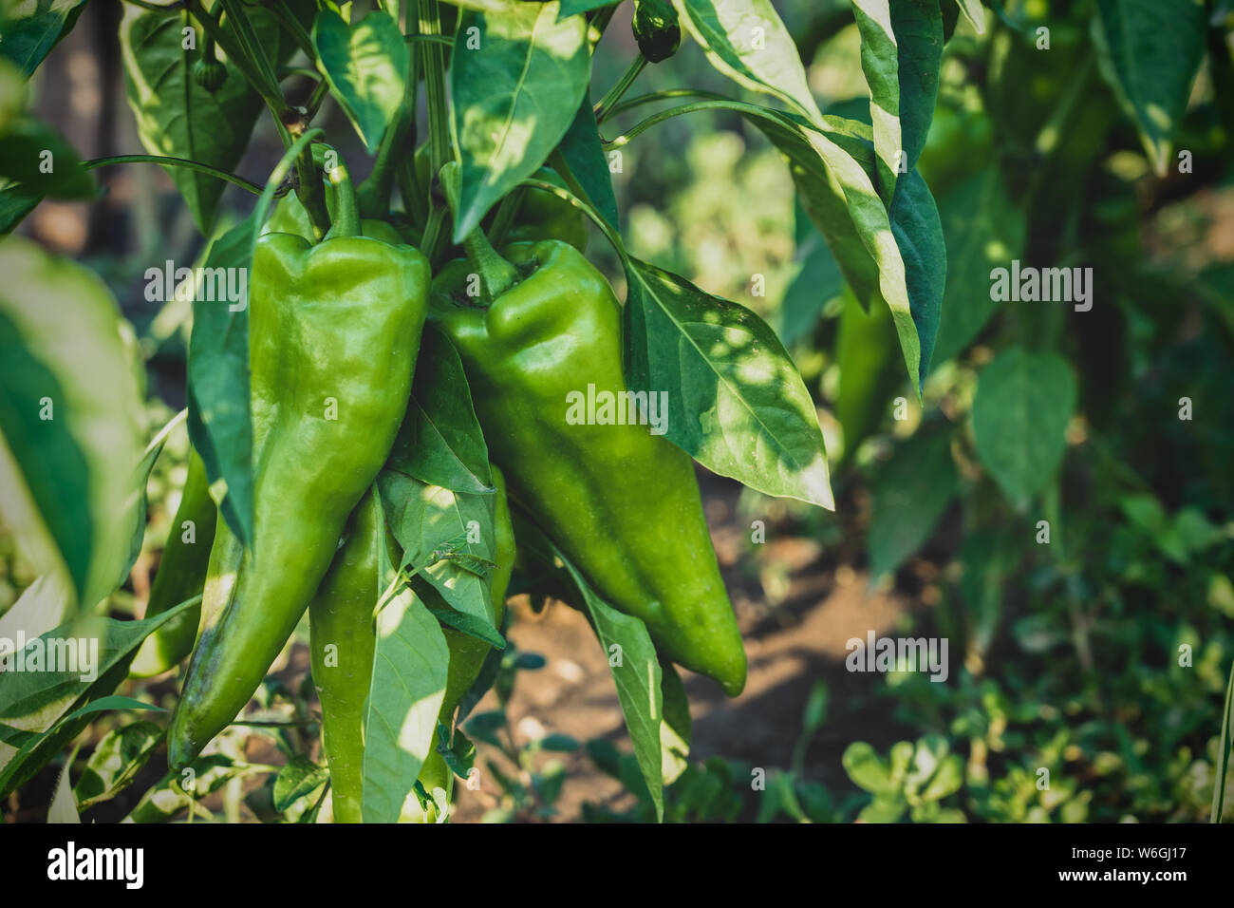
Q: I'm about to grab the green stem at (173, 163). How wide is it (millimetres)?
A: 2 millimeters.
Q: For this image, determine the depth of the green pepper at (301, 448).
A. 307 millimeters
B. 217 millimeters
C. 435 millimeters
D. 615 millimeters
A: A
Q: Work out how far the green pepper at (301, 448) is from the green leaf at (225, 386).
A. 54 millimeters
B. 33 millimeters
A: A
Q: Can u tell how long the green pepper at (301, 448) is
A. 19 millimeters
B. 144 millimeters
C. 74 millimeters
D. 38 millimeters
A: B
